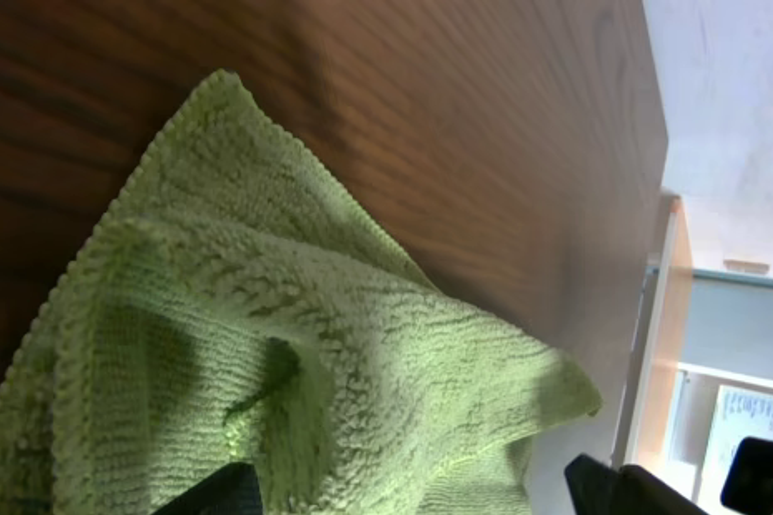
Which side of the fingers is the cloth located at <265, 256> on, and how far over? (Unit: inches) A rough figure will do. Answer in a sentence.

The lateral shift required before the jaws line up with the cloth located at <265, 256> is 1 in left.

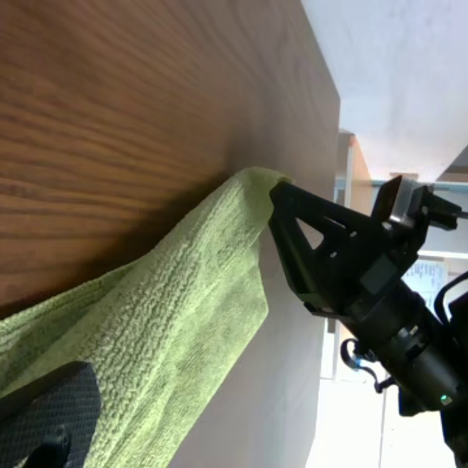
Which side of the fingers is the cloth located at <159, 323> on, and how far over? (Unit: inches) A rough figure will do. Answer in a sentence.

The lateral shift required before the jaws line up with the cloth located at <159, 323> is 2 in left.

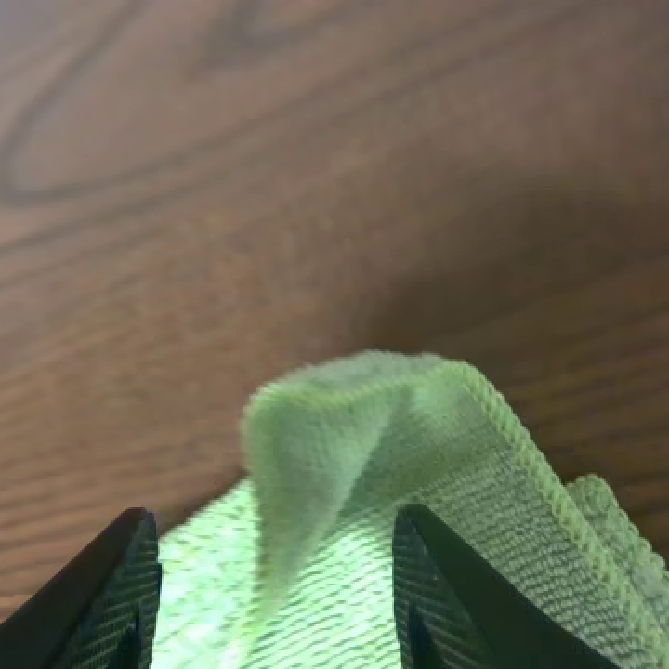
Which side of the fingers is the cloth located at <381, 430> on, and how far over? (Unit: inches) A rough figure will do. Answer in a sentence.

The lateral shift required before the jaws line up with the cloth located at <381, 430> is 1 in right.

